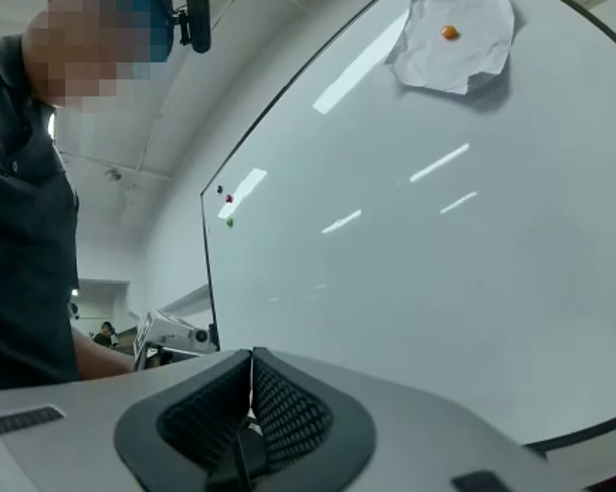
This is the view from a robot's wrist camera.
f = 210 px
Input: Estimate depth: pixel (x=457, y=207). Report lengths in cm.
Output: 30.2
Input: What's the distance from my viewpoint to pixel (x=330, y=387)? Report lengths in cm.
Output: 7.2
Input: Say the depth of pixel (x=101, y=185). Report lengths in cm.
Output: 189.2
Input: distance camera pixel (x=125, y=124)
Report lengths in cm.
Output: 145.0
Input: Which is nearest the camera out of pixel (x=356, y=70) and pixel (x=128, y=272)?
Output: pixel (x=356, y=70)
